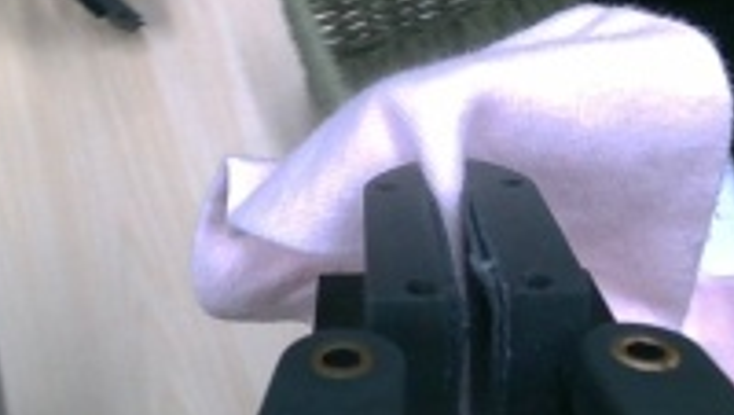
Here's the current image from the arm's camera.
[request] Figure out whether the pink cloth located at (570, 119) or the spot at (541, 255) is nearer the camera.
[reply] The spot at (541, 255), it seems.
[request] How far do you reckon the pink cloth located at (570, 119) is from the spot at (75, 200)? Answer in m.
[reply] I get 0.32m.
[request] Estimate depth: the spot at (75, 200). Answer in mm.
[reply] 395mm or so.
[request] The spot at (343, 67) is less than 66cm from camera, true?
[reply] Yes
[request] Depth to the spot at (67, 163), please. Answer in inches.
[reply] Somewhere near 16in.
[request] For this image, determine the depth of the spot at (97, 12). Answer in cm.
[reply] It's 41cm away.
